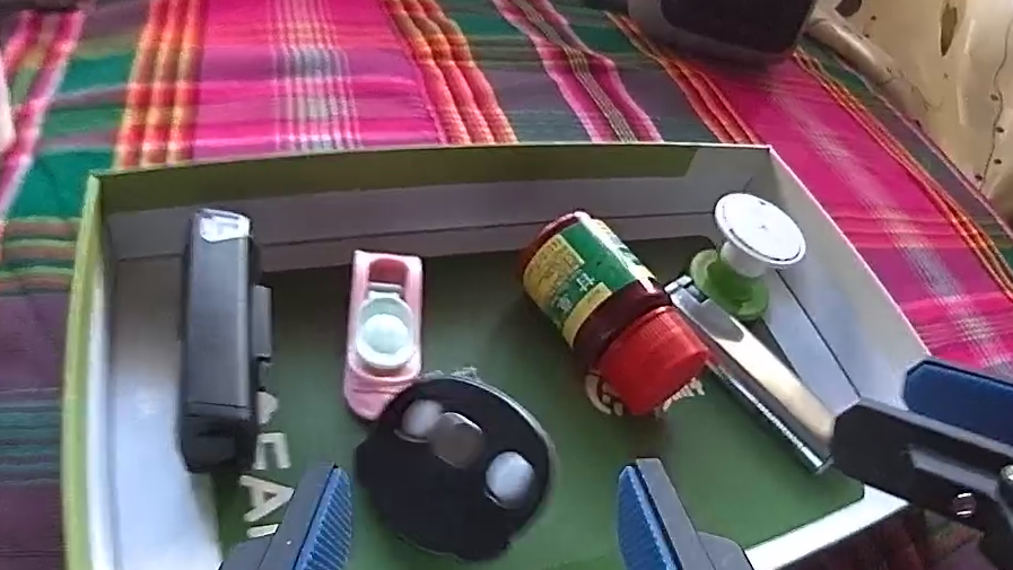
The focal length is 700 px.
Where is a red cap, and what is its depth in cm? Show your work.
Position in the image: (660, 352)
Opposite edges: (612, 392), (691, 328)
Span in the image = √((691 - 612)² + (392 - 328)²) = 102 px
Actual span ≈ 2.8 cm
Distance = focal length · actual span / span in the image = 700 · 2.8 / 102 = 19.2 cm
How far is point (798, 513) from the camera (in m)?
0.184
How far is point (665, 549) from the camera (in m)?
0.091
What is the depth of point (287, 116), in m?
0.263
